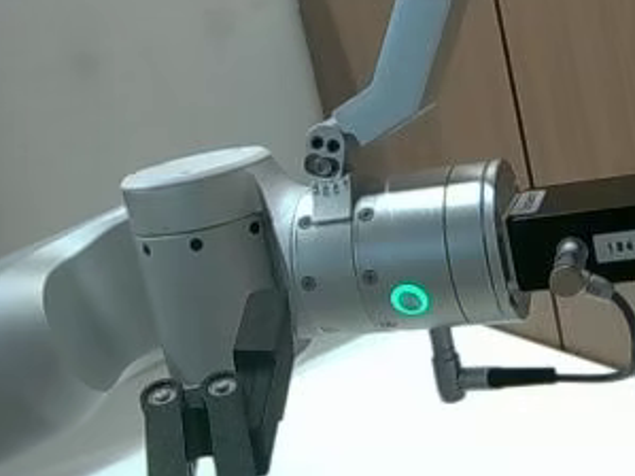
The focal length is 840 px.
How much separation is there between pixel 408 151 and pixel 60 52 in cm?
35.8

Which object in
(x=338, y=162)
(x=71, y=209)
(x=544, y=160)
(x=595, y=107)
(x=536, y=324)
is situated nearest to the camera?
(x=338, y=162)

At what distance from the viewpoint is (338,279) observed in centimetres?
29.1

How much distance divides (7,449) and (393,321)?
0.484 ft

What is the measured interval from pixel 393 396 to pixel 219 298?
17.91 inches

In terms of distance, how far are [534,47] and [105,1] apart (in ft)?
1.457

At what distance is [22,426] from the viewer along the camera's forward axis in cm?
31.9

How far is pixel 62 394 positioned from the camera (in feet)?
1.037

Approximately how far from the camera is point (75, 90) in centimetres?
84.5

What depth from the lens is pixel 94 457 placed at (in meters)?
0.757

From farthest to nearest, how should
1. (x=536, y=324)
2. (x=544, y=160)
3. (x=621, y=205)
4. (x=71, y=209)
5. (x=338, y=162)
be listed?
(x=71, y=209) → (x=536, y=324) → (x=544, y=160) → (x=338, y=162) → (x=621, y=205)

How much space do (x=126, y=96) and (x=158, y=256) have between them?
59.7 centimetres

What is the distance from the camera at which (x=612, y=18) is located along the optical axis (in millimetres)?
556

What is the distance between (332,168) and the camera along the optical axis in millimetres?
293

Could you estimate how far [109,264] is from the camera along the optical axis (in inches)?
13.08

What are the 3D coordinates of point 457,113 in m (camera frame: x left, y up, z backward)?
(-0.130, 0.115, -0.757)

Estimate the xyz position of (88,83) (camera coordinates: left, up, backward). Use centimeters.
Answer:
(22.7, 15.5, -84.9)

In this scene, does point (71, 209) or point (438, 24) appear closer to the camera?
point (438, 24)

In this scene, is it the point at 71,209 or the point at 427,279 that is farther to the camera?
the point at 71,209

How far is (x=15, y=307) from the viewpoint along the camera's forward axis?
0.308 m

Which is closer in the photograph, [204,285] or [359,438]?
[204,285]

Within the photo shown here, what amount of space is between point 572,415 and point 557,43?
11.12 inches

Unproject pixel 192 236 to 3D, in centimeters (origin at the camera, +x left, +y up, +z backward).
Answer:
(4.3, 0.1, -29.9)
